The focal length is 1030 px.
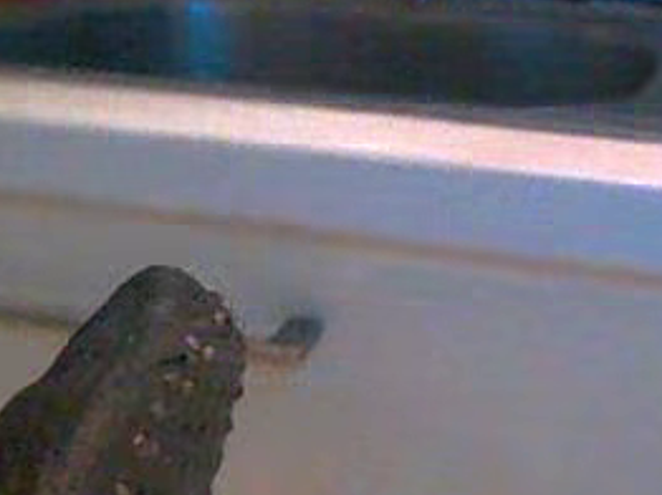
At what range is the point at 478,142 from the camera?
0.423m

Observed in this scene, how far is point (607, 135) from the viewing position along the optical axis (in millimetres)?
434

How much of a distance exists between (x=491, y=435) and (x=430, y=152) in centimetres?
12.5

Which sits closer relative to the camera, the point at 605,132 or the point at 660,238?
the point at 660,238

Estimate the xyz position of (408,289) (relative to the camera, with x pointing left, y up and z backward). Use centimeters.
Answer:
(-3.2, -1.7, -42.3)

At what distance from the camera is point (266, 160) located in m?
0.422

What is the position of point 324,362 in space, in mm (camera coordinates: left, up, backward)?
(2, -50, -449)

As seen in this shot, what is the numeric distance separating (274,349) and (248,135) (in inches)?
3.56

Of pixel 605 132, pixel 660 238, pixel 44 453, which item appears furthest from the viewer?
pixel 605 132

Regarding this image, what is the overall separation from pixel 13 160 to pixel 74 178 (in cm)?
2.9

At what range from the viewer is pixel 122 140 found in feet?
1.454

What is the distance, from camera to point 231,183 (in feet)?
1.411

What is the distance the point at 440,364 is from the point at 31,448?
14.35 inches

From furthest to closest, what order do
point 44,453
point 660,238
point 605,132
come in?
point 605,132, point 660,238, point 44,453

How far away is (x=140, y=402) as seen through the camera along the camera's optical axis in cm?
8.2

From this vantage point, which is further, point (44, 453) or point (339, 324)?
point (339, 324)

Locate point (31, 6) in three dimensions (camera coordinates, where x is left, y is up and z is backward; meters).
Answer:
(0.218, 0.178, -0.796)

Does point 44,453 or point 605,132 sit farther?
point 605,132

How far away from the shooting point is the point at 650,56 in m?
0.640

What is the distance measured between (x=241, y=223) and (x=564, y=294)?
138 mm

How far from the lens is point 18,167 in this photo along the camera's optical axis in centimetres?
46.4

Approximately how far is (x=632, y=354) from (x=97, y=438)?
354 mm

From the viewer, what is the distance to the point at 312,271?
43.5cm
